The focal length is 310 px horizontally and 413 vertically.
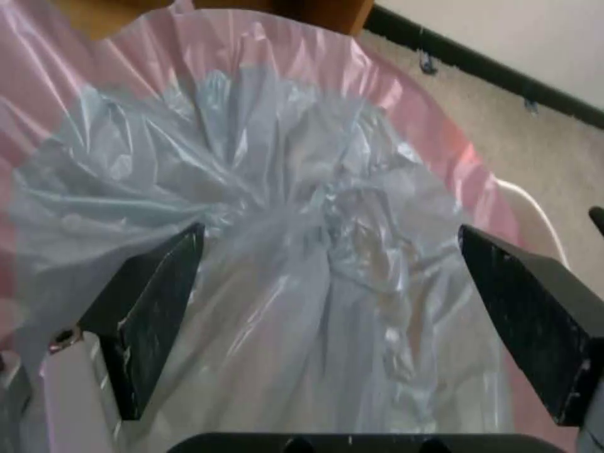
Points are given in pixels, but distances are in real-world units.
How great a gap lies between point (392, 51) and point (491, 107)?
355 millimetres

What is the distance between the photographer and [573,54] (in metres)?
0.898

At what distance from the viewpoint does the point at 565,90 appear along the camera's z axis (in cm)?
100.4

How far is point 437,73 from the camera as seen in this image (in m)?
0.860

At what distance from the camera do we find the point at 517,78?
95.6 centimetres

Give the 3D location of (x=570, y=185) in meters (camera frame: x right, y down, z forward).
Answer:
(0.854, -0.095, 0.973)

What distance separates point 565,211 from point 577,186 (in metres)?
0.149

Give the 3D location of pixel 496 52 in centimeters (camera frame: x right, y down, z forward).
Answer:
(55.1, -36.9, 87.1)

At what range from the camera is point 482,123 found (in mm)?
873

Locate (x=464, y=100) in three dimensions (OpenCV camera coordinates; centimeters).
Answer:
(45.8, -26.5, 86.9)

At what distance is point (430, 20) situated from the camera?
781mm

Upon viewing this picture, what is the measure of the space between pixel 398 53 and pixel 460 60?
0.212 metres

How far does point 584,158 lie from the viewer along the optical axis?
1.074m

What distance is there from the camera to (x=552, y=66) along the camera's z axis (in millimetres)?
926

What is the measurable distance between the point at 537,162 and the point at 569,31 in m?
0.268

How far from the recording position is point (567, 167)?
100.1 centimetres
